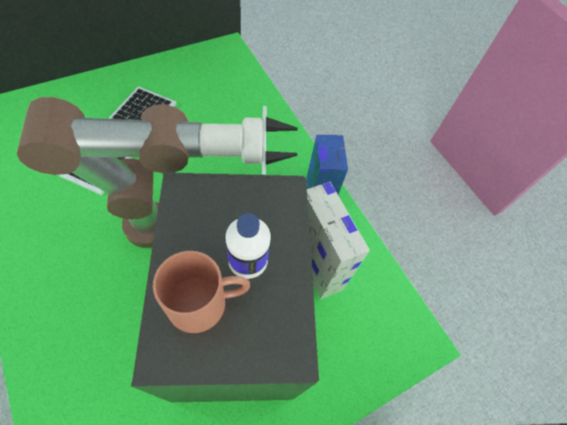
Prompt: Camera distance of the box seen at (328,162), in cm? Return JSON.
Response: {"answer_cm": 88.4}

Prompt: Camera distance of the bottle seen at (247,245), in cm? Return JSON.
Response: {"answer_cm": 51.5}

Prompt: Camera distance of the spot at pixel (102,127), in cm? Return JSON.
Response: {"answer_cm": 66.2}

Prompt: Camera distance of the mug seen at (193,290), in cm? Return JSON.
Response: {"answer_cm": 57.6}

